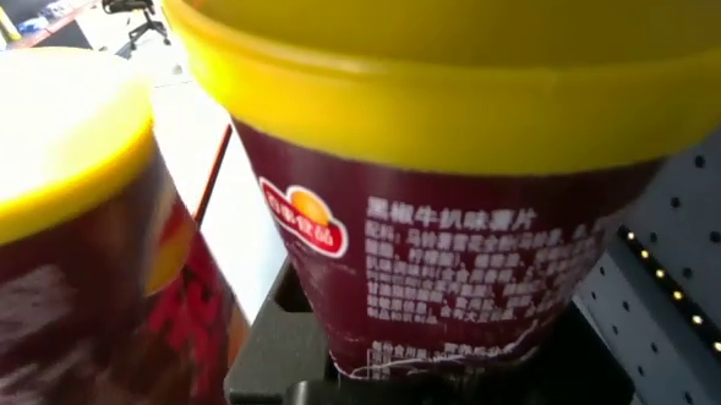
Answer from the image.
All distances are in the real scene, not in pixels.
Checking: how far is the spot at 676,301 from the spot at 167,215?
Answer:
240 mm
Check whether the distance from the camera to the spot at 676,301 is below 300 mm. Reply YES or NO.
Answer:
YES
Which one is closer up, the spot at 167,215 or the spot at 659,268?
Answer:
The spot at 167,215
